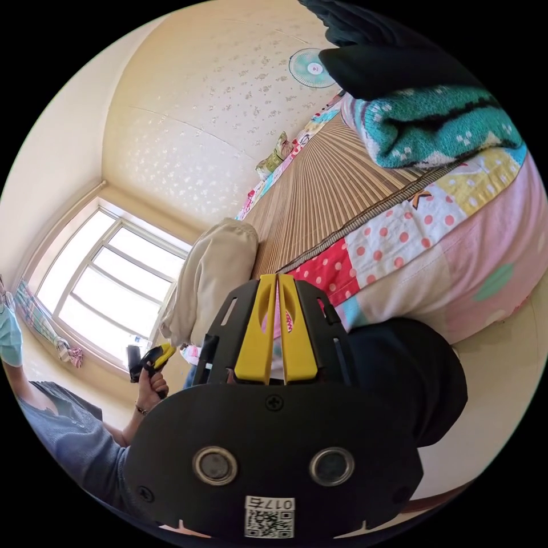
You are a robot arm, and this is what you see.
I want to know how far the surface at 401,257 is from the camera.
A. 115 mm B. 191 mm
A. 115 mm
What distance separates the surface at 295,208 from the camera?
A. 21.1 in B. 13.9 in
B. 13.9 in
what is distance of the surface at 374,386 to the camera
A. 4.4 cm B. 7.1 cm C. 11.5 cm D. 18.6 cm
C. 11.5 cm
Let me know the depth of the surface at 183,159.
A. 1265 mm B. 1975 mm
A. 1265 mm
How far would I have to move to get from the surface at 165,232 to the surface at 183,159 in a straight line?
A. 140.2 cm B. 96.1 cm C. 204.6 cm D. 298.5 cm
B. 96.1 cm
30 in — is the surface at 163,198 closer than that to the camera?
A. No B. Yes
A. No
